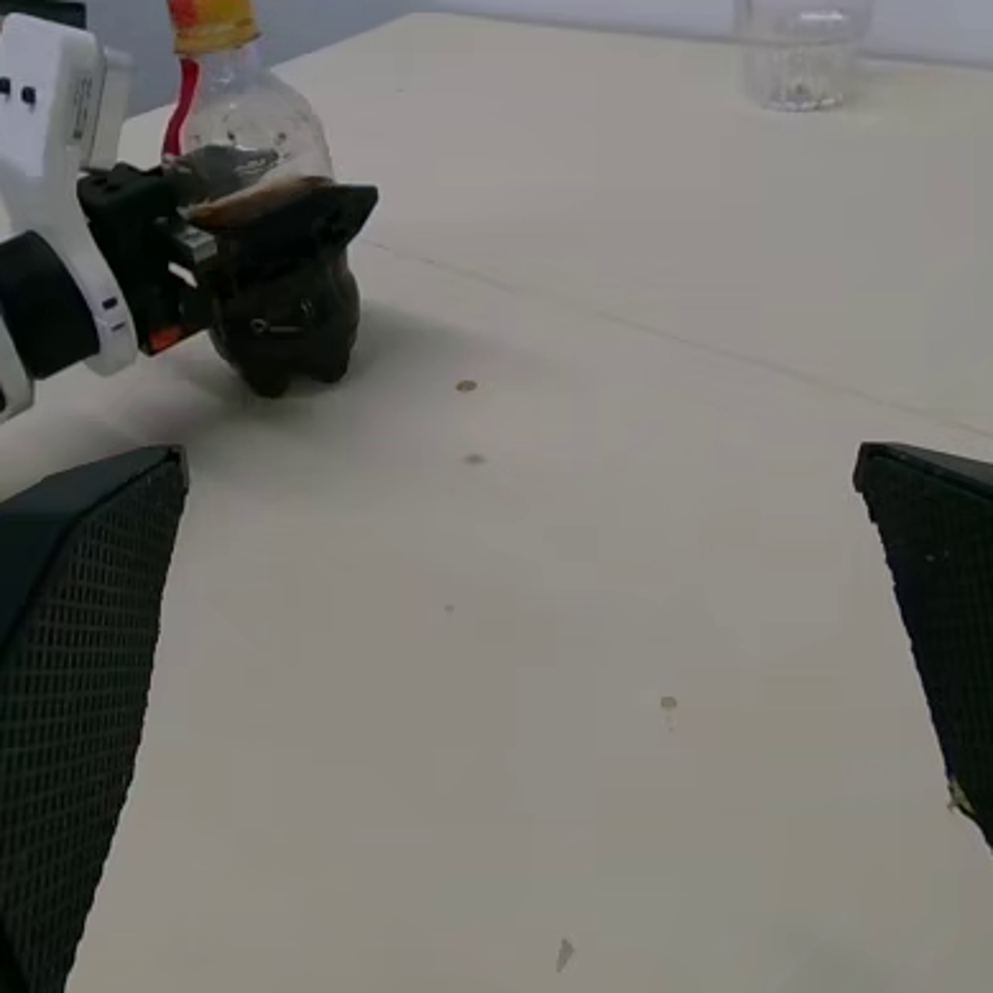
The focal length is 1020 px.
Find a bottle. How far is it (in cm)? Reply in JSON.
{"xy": [243, 131], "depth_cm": 36.7}
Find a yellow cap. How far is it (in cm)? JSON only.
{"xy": [215, 16], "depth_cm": 34.8}
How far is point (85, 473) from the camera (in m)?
0.090
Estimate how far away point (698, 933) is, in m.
0.218
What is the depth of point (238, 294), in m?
0.370
